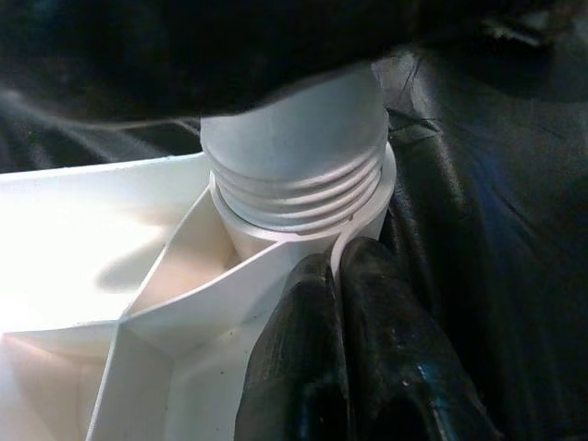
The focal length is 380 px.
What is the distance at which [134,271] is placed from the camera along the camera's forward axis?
152 millimetres

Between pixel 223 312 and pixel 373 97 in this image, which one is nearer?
pixel 373 97

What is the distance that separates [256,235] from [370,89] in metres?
0.044

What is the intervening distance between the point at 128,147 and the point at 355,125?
133 millimetres

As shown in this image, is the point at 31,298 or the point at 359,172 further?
the point at 31,298

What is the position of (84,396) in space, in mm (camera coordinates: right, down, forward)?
(-68, 57, 122)

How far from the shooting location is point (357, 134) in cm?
8.0

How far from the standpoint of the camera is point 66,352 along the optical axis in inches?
4.78

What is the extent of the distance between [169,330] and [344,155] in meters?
0.073

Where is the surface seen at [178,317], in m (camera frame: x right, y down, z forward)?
(-0.033, 0.028, 0.108)

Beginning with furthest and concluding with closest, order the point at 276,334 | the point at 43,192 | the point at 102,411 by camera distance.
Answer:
the point at 43,192
the point at 102,411
the point at 276,334

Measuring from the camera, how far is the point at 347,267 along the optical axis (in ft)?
0.269

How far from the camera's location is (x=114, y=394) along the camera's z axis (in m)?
0.095

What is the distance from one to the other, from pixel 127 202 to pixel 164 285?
0.170 feet

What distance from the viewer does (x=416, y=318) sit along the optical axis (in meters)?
0.064

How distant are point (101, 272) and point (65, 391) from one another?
0.159 ft

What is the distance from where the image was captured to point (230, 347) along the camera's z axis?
0.121 metres

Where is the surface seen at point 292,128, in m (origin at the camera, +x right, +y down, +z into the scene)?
(0.000, -0.018, 0.076)

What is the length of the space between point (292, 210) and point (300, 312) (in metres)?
0.027

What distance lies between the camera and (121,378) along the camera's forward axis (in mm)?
99

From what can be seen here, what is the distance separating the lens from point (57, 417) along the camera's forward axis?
0.116 m

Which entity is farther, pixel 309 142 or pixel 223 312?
pixel 223 312

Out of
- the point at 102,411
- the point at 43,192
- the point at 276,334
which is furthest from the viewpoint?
the point at 43,192
